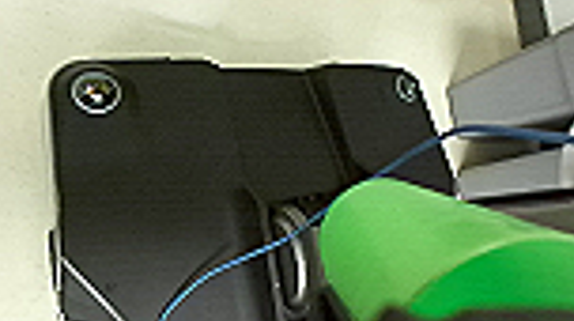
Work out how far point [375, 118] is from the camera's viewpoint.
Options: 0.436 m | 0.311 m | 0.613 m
0.613 m
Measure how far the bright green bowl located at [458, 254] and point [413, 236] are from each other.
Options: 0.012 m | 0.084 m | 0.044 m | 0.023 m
0.023 m
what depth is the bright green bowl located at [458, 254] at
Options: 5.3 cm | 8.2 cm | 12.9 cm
12.9 cm
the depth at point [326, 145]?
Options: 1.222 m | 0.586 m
0.586 m
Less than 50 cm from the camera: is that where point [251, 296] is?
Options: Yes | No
Yes
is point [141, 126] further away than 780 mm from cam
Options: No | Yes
No
